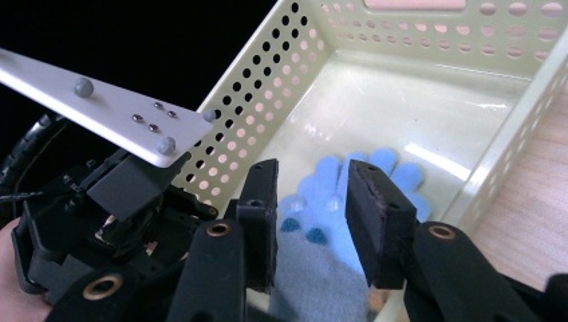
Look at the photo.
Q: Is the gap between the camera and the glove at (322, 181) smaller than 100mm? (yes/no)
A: no
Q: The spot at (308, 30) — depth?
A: around 278mm
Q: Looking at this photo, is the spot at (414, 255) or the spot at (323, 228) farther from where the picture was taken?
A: the spot at (323, 228)
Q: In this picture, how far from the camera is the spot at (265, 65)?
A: around 265mm
